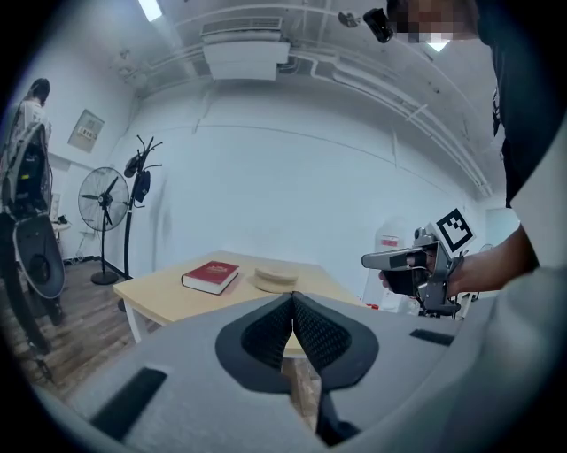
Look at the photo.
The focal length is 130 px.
Input: Roughly how far is the spot at (190, 188) from the spot at (322, 202) in the actual scene?
Output: 1.40 meters
Input: How far does the spot at (306, 129) sit from the spot at (217, 192)?
Output: 1.20 meters
Input: I need to know: is the spot at (268, 257) over 2.1 meters from the camera? True or false?
Output: False
Input: How much distance separates the camera from the spot at (270, 111)?
Output: 1.30 meters
Input: please estimate depth for the spot at (217, 192)
Output: 1.25 meters
Input: camera to the spot at (341, 213) distance pls
Output: 1.32 meters
Input: Please report the distance between the lens and the spot at (322, 202).
Output: 1.31 meters
